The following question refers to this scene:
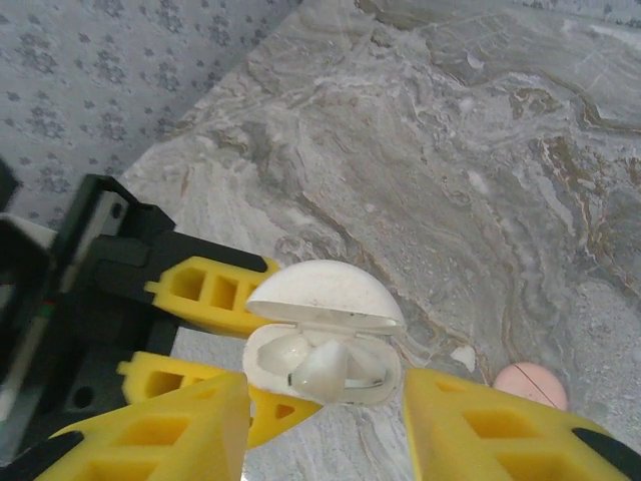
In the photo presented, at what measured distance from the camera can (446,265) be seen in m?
0.373

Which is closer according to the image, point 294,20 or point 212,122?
point 212,122

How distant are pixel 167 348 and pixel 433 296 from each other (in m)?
0.256

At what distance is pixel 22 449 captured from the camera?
109 mm

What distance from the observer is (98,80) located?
0.549 m

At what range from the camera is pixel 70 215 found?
0.450 feet

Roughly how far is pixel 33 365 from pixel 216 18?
0.647 meters

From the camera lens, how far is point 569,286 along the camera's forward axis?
332mm

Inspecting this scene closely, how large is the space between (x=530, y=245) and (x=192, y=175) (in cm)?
42.0

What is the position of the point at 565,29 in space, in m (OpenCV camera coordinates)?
(0.292, -0.254, 0.465)

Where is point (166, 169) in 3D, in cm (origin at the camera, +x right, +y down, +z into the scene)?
(-22.2, -10.2, 55.8)

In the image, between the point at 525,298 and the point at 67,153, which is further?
the point at 67,153

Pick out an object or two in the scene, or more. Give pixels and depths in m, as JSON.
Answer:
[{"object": "marble table", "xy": [451, 150], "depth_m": 0.431}, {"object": "round pink puck", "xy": [529, 383], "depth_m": 0.290}]

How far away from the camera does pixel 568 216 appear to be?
0.359 meters

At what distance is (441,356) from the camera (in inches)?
13.23

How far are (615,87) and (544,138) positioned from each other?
0.095m

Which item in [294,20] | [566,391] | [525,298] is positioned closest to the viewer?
[566,391]

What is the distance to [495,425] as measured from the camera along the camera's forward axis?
0.072m
